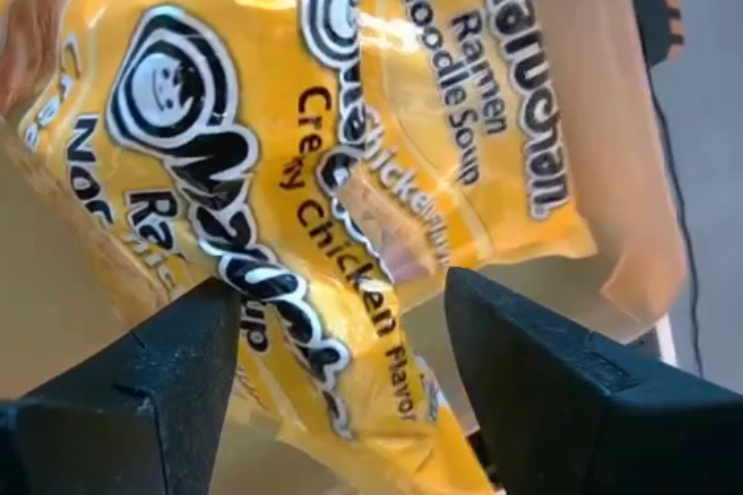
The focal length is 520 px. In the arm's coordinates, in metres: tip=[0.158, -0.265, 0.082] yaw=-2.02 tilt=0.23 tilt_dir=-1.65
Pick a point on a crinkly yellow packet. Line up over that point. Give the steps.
Crinkly yellow packet: at (179, 79)
Spot straight below the gripper: (357, 296)
Error right in the image ≈ -0.034 m
Error up in the image ≈ 0.045 m
Image right, in the arm's axes = (cos(yaw), sin(yaw)) = (cos(-2.02), sin(-2.02)) = (-0.434, -0.901)
Image up, in the arm's axes = (-sin(yaw), cos(yaw)) = (0.901, -0.434)
Move = error right · image right + error up · image up = -0.034 · (-0.434, -0.901) + 0.045 · (0.901, -0.434) = (0.055, 0.011) m
Goal = tip + move = (0.158, -0.265) + (0.055, 0.011) = (0.213, -0.254) m
Length of the move = √(0.055² + 0.011²) = 0.056 m
Lined up before moving (within 0.02 m)? 0.056 ≥ 0.02, so no
